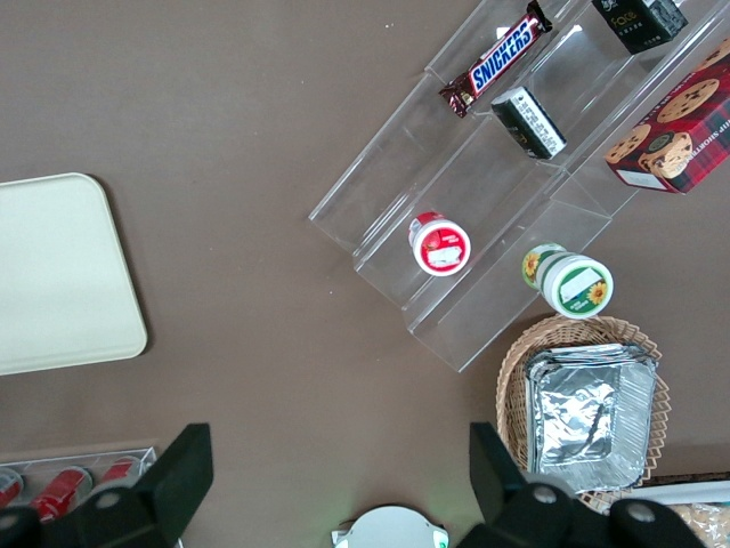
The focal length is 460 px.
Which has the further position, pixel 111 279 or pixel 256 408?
pixel 256 408

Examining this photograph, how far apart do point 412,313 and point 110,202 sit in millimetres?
402

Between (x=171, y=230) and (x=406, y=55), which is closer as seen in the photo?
(x=406, y=55)

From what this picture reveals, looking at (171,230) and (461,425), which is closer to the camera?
(171,230)

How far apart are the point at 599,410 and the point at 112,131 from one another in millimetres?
706

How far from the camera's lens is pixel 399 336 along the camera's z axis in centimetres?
63.6

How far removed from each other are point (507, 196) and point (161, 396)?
1.812ft

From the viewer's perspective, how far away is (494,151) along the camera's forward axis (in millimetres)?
570

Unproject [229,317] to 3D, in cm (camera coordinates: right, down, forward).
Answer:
(-19.4, 6.5, 61.8)

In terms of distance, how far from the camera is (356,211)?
22.95 inches

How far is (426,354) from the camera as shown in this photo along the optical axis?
2.116 feet

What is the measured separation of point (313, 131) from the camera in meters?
0.55

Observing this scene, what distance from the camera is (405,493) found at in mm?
712

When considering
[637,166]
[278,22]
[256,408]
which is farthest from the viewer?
[256,408]

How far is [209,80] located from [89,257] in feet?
0.90

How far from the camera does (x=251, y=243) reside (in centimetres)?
59.1

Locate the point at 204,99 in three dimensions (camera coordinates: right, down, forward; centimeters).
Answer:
(-19.9, -20.3, 54.0)

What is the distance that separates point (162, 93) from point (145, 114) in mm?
33

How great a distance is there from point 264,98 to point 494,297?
1.191 feet

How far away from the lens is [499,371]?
25.96 inches

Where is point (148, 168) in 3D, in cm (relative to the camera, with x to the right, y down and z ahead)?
(-27.4, -12.6, 55.9)

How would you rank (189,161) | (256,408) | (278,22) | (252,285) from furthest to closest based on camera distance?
(256,408) → (252,285) → (189,161) → (278,22)

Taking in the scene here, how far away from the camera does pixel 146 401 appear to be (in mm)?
650
